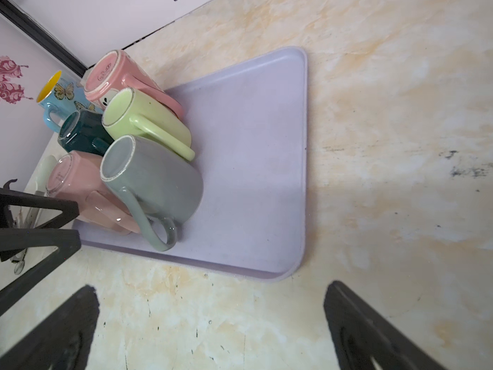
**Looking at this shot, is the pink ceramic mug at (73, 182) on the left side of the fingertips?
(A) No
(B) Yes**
(B) Yes

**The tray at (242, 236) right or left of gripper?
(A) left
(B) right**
(B) right

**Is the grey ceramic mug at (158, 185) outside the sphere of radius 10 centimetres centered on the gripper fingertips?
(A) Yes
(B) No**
(A) Yes

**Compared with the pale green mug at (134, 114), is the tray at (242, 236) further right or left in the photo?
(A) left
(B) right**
(B) right

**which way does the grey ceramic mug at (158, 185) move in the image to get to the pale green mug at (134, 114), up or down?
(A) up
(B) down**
(A) up

